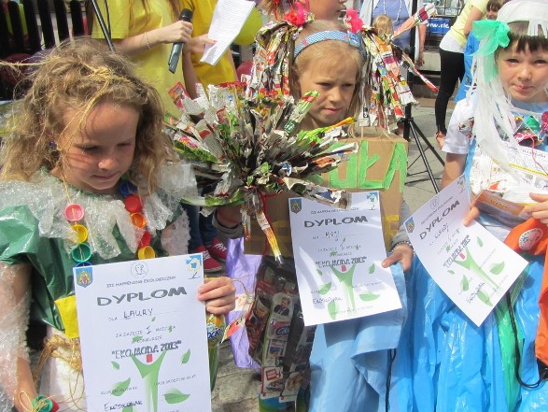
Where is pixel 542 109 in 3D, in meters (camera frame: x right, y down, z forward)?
(0.96, -0.34, 2.15)

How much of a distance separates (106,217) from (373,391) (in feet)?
3.31

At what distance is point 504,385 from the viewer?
1.92 meters

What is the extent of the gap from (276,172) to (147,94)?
1.26 ft

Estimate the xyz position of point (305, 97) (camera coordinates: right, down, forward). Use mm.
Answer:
(92, -310, 1771)

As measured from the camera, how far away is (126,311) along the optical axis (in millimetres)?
1436

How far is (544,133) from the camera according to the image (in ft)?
6.89

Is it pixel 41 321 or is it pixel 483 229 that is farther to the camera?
pixel 483 229

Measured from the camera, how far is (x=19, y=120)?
1547mm

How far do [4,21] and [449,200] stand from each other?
3.74 m

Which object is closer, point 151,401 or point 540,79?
point 151,401

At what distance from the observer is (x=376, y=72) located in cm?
223

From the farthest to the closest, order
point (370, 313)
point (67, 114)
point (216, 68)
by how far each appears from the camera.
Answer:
point (216, 68), point (370, 313), point (67, 114)

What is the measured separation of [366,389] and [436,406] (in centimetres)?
24

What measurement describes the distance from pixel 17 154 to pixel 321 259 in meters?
0.87

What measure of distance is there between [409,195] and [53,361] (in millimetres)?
4498

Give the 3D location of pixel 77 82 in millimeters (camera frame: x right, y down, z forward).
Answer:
(-453, -284, 1464)

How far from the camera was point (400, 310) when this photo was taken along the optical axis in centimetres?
190

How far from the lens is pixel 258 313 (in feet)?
7.20

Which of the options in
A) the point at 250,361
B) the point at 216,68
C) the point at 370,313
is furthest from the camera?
the point at 216,68

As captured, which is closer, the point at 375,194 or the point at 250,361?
the point at 375,194

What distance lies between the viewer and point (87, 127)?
1.43 m

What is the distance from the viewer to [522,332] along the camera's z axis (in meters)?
1.96
